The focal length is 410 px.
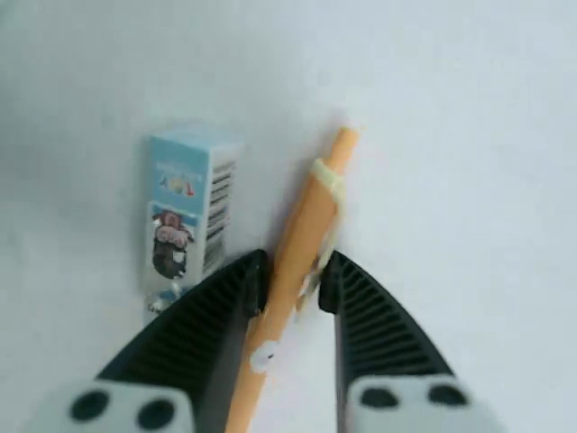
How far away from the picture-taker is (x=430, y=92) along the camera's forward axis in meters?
0.115

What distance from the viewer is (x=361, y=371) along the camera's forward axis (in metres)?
0.088

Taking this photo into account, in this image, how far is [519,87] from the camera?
0.113m

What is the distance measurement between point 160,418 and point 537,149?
0.119m

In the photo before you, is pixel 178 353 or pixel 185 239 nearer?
pixel 178 353

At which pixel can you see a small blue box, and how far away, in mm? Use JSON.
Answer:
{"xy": [184, 211], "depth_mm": 118}

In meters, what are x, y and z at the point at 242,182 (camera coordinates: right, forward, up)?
(-0.017, 0.129, 0.011)

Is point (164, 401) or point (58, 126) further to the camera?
point (58, 126)

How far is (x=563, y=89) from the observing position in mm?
112

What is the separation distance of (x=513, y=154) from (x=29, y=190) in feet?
0.501

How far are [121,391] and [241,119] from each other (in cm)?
7.7

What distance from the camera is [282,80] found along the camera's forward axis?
0.115 meters

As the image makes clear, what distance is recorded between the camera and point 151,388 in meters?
0.080

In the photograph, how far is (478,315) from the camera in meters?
0.143

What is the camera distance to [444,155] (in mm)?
121

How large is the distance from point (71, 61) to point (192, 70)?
0.035m

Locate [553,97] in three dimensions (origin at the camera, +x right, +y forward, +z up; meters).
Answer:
(0.071, 0.113, 0.033)

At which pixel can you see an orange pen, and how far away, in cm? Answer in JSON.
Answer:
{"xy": [303, 235], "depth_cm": 12.6}
